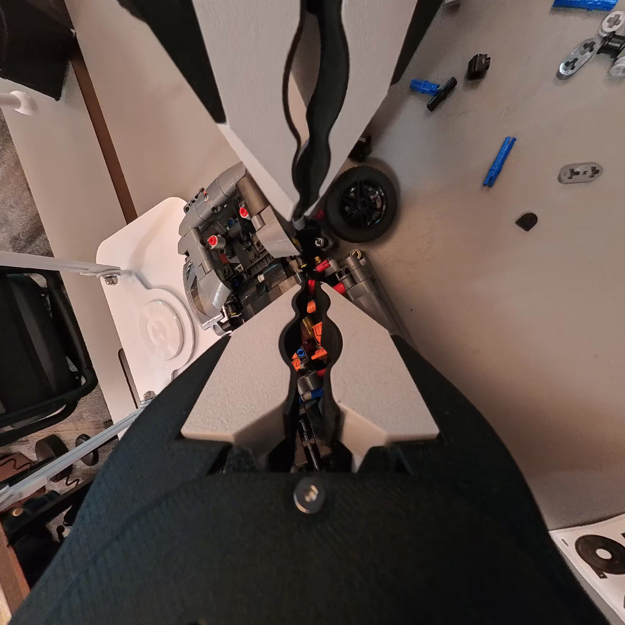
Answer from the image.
1. What's the z-distance of the spot at pixel <410, 34> from the camera? Roughly is fine.
3 inches from the camera.
2. Of the spot at pixel <339, 138> and the spot at pixel <500, 210>, which is a longer way from the camera?
Probably the spot at pixel <500, 210>.
3. Give me the depth of the spot at pixel <576, 525>. Roughly is fine.
Around 6 inches.
4. From the camera, how far is the spot at pixel <257, 366>? Roughly is fine.
The depth is 3 inches.
5. Estimate the camera's range to the spot at pixel <38, 40>. Roughly is fine.
Roughly 10 inches from the viewpoint.
